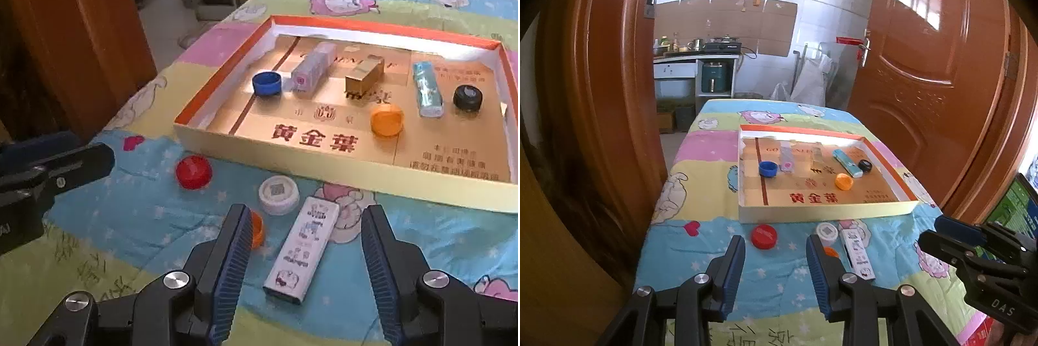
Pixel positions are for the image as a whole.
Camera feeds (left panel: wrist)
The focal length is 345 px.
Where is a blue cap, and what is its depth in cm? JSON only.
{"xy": [267, 83], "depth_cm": 35.6}
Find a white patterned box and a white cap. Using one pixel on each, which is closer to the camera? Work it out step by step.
White patterned box: at (303, 247), depth ≈ 21.4 cm
White cap: at (278, 194), depth ≈ 24.7 cm
Depths: 21.4 < 24.7
Answer: white patterned box
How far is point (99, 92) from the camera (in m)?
0.334
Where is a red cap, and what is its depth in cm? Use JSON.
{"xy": [193, 172], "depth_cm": 26.7}
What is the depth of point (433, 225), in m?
0.226
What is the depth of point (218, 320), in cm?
7.0
